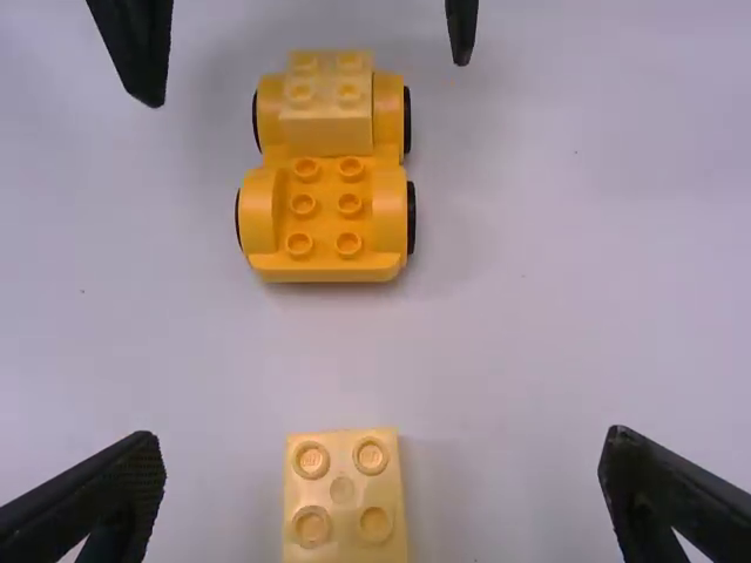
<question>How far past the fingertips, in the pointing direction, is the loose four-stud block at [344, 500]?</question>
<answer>0.013 metres.</answer>
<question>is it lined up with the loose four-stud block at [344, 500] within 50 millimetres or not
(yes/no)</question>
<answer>Yes.</answer>
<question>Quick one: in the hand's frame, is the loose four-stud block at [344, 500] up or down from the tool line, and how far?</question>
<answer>Down: 0.030 metres.</answer>
